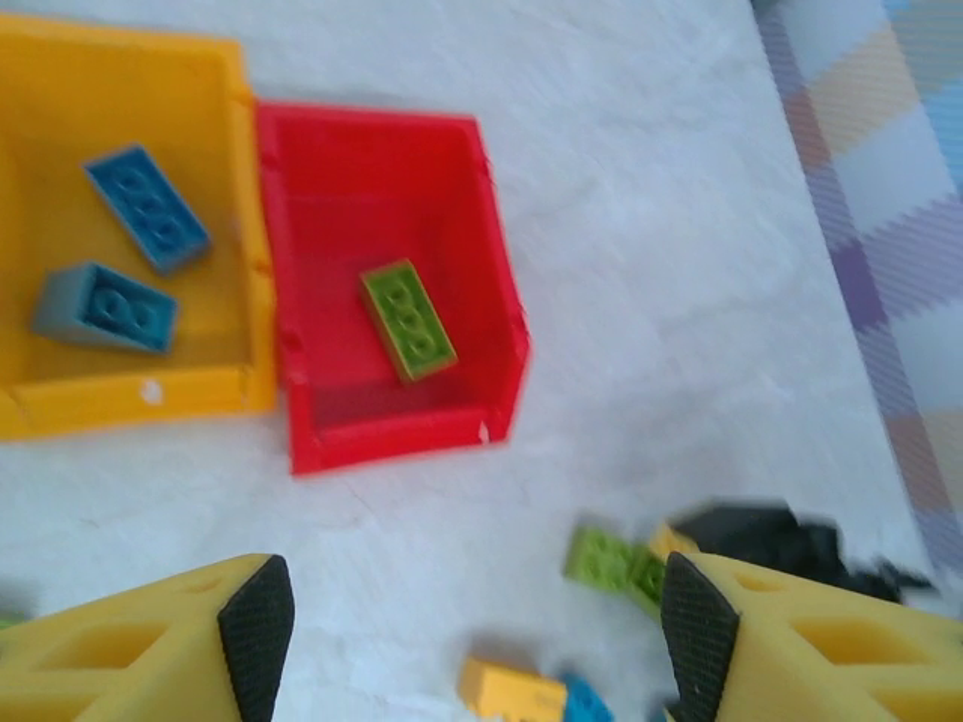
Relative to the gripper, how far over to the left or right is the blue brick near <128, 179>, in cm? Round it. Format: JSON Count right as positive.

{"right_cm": -18}

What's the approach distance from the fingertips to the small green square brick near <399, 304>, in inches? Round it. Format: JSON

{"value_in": 10}

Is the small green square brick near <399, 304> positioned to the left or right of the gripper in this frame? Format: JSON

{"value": "left"}

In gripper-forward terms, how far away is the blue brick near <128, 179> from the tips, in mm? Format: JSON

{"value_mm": 250}

